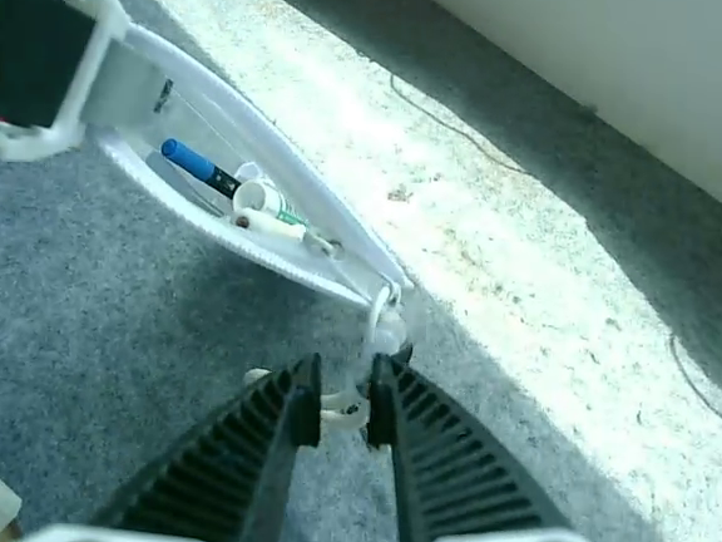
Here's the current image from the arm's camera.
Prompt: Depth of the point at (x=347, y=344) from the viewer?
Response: 33.7 centimeters

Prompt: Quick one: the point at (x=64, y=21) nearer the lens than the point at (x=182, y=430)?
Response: yes

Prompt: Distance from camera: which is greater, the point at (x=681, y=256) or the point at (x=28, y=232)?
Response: the point at (x=681, y=256)

